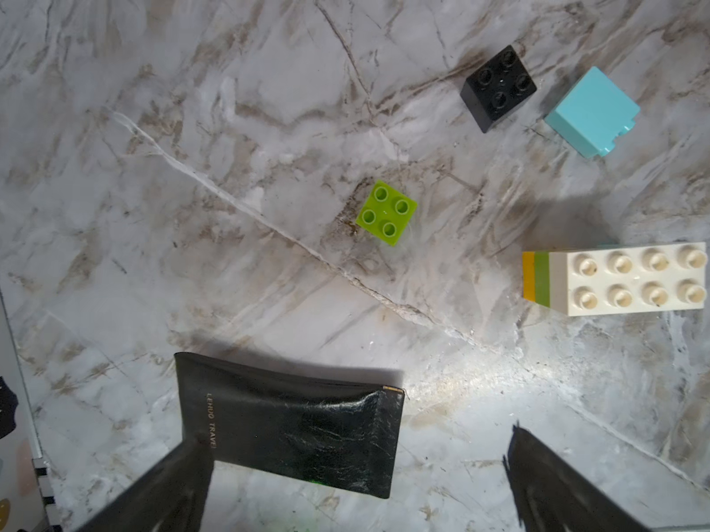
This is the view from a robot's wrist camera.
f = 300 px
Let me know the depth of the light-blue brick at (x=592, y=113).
That's 18.5 centimeters.
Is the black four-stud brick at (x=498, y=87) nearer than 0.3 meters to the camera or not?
Yes.
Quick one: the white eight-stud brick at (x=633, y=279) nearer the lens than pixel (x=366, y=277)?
Yes.
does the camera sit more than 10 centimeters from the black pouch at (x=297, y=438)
Yes.
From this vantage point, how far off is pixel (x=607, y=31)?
19.6 centimeters or so.
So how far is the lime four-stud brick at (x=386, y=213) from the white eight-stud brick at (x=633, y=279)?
Roughly 13.7 centimeters.
